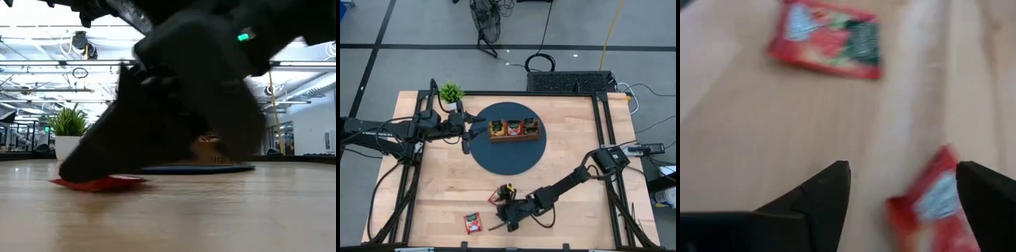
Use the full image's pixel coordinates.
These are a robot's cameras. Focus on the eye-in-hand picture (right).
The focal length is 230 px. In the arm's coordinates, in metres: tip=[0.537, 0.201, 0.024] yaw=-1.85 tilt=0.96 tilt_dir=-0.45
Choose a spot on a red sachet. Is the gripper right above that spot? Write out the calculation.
Red sachet: at (937, 203)
Going straight down, the gripper lands at: (895, 175)
Gap right in the image: about 0.020 m
Gap up in the image: about -0.015 m
Image right, in the arm's axes = (cos(yaw), sin(yaw)) = (cos(-1.85), sin(-1.85)) = (-0.276, -0.961)
Image up, in the arm's axes = (-sin(yaw), cos(yaw)) = (0.961, -0.276)
Move = gap right * image right + gap up * image up = 0.020 * (-0.276, -0.961) + (-0.015) * (0.961, -0.276) = (-0.020, -0.015) m
New position = tip + move = (0.537, 0.201) + (-0.020, -0.015) = (0.517, 0.186) m
Length of the move = sqrt((-0.020)^2 + (-0.015)^2) = 0.025 m
Lined up (within 0.02 m)? 0.025 >= 0.02, so no
